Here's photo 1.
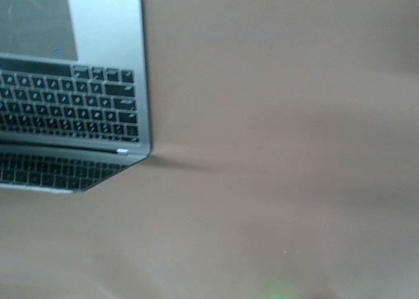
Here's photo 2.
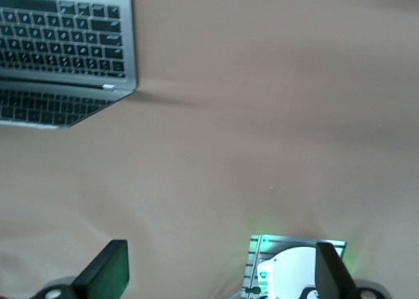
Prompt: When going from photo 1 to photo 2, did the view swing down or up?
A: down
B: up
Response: A: down

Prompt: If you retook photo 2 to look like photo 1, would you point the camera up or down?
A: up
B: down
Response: A: up

